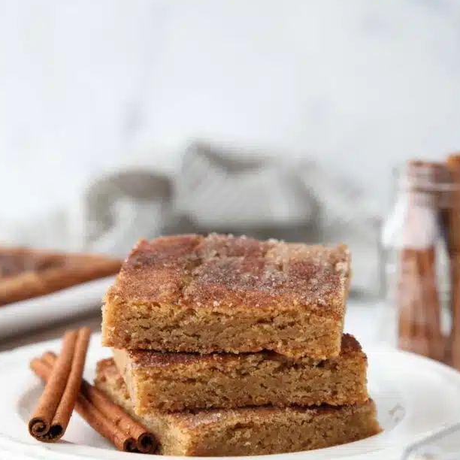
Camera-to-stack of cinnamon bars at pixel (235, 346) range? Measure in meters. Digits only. 0.445
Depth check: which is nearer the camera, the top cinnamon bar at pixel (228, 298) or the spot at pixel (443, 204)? top cinnamon bar at pixel (228, 298)
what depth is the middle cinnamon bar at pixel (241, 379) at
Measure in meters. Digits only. 0.443
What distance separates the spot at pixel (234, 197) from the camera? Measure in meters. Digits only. 0.731
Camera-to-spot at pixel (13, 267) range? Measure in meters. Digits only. 0.625
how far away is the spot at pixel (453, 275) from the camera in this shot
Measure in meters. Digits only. 0.556
